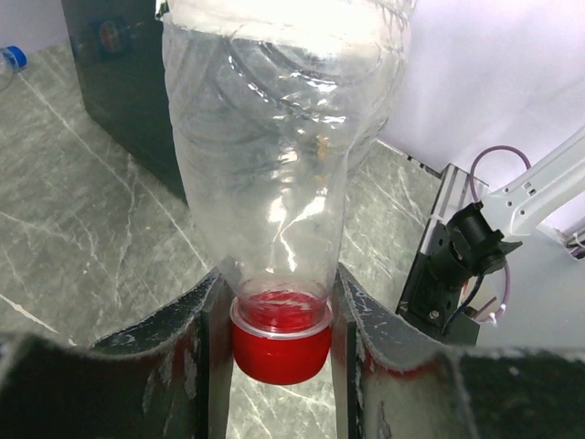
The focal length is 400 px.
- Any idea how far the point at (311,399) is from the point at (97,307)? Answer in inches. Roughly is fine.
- 10 inches
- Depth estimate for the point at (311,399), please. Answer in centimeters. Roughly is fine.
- 45 centimeters
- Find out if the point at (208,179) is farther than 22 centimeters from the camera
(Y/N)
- N
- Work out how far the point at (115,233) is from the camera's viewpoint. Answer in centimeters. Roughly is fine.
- 51 centimeters
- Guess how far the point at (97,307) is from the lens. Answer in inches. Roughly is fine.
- 18 inches
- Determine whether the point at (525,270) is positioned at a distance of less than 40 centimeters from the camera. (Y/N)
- N
